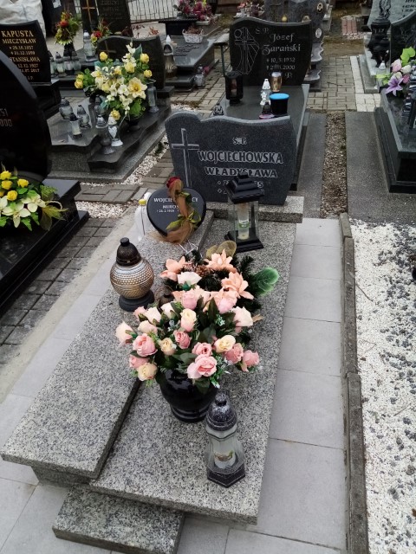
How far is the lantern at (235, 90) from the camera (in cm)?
351.1
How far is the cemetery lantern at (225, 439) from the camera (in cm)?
107.2
